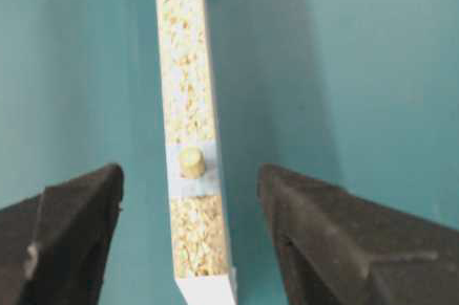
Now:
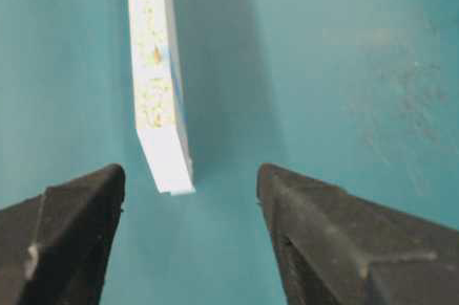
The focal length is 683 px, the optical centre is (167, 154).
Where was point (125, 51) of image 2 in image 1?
[149, 104]
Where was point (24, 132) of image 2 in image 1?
hidden
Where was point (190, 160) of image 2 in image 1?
[235, 271]
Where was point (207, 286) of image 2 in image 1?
out of view
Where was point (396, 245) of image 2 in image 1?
on the gripper
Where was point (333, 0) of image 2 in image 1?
[420, 46]
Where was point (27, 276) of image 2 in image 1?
on the gripper
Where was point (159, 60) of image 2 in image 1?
[204, 169]
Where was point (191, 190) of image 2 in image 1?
out of view
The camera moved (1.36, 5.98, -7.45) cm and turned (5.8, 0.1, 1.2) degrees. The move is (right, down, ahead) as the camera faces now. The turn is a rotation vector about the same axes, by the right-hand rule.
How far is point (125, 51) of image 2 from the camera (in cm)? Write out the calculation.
Match in image 1: (149, 104)
Lens distortion: small
With the camera's turn undone = (149, 104) rotated by (-5.8, -0.1, -1.2) degrees = (148, 174)
Shift in y = 174 - 51 = 123 px
Pixels from centre = 174 - 154 = 20 px
Depth = (focal length * move down - pixels from centre * move ahead) / shift = (683 * 5.98 - 20 * (-7.45)) / 123 = (4084.34 - (-149)) / 123 = 4233.34 / 123 = 34.4 cm
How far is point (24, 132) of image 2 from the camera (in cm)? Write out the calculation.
Match in image 1: hidden, so can't triangulate
Estimated depth ≈ 33.1 cm
